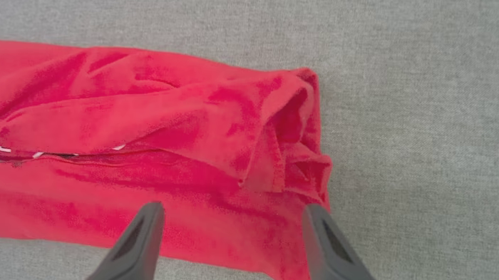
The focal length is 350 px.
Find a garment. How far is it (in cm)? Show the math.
Position in the image: (93, 109)
Endpoints: (58, 241), (80, 48)
Apparent size = √((80 − 58)² + (241 − 48)²) = 194 px
Physical size ≈ 12.8 cm
Depth = focal length × physical size / apparent size = 350 × 12.8 / 194 = 23.1 cm
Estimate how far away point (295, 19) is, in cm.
21.4
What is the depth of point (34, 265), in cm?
25.0
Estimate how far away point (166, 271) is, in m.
0.22
